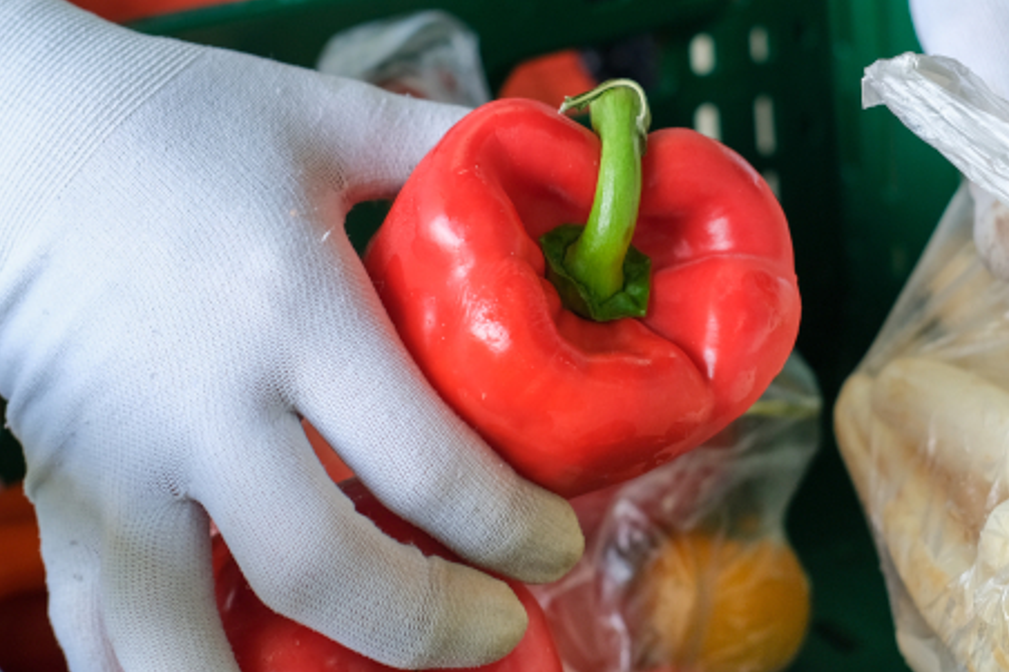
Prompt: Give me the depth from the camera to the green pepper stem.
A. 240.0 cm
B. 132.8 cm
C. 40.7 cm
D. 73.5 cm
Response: C.

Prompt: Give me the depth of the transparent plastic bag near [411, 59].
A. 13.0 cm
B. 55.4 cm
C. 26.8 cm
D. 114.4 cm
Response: B.

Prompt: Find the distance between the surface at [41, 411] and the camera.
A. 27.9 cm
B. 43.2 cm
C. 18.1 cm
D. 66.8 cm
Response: B.

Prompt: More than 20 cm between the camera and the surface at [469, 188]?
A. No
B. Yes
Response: B.

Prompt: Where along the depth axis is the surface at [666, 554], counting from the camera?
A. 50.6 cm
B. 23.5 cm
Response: A.

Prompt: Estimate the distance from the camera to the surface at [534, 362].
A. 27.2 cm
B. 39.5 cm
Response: B.

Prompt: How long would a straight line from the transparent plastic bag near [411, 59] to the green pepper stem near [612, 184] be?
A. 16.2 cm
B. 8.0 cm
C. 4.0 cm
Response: A.

